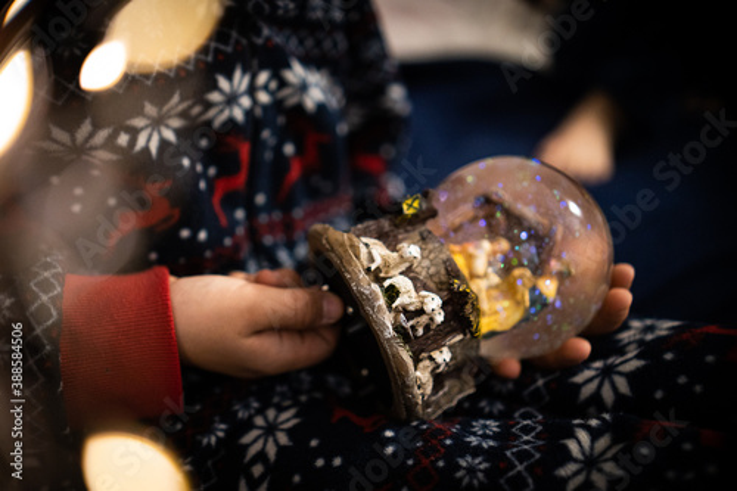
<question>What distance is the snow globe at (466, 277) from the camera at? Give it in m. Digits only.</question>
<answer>0.256</answer>
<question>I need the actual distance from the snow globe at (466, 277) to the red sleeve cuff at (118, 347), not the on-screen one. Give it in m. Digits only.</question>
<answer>0.162</answer>
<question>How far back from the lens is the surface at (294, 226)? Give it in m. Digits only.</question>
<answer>0.375</answer>
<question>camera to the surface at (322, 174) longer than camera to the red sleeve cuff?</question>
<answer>yes</answer>
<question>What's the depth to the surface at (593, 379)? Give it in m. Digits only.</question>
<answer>0.283</answer>
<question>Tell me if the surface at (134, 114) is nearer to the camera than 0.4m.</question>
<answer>yes</answer>
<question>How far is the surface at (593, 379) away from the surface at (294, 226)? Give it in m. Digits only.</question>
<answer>0.197</answer>
